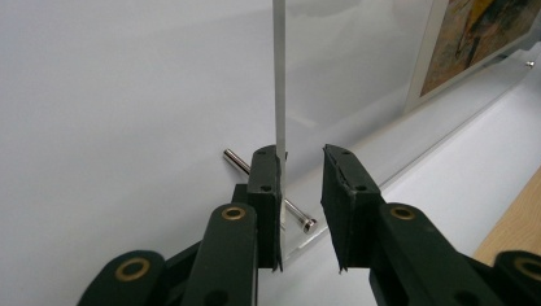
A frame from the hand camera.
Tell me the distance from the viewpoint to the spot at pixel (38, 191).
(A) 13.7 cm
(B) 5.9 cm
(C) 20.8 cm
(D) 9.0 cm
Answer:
(A)
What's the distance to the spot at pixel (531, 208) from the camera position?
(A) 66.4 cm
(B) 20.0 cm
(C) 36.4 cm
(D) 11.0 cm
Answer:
(B)
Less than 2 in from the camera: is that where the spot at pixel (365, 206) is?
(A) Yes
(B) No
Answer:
(B)
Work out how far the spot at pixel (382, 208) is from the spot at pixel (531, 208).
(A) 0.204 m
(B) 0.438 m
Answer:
(A)
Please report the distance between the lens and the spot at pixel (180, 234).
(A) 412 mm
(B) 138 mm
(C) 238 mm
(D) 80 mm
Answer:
(B)
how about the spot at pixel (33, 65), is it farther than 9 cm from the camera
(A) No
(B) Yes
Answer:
(B)
